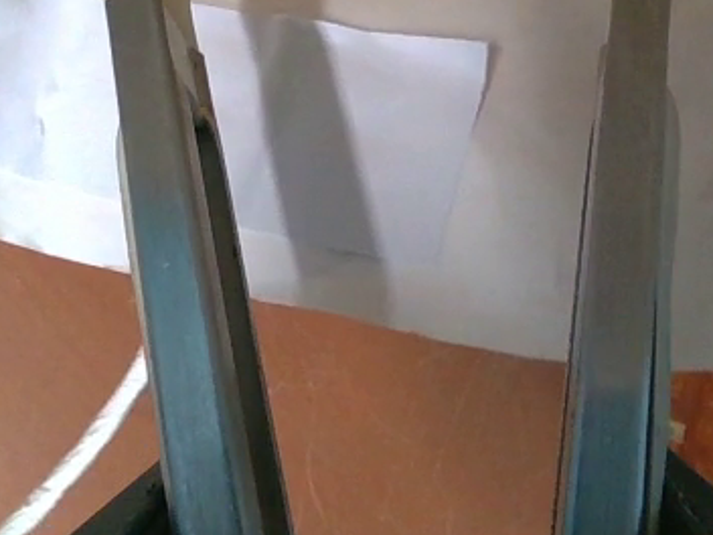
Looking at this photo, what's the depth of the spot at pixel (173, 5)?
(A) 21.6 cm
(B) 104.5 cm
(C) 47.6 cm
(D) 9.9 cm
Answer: D
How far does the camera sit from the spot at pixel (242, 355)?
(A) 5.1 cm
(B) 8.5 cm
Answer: B
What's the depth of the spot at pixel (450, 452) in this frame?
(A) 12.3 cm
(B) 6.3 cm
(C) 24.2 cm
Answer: C
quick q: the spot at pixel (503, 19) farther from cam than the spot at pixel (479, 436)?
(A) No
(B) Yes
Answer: A
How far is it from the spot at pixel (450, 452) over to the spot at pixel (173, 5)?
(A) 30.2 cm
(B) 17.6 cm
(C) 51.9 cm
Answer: B
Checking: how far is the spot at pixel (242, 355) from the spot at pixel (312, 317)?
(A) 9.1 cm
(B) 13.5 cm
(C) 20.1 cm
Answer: B
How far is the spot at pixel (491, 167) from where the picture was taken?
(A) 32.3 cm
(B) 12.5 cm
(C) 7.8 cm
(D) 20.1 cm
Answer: D
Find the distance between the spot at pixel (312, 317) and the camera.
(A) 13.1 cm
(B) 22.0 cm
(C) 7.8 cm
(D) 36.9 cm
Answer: B
